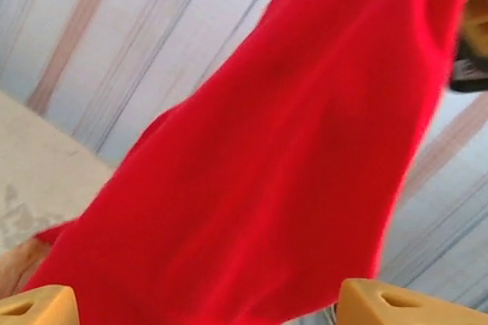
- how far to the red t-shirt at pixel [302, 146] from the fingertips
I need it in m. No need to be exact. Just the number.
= 0.05
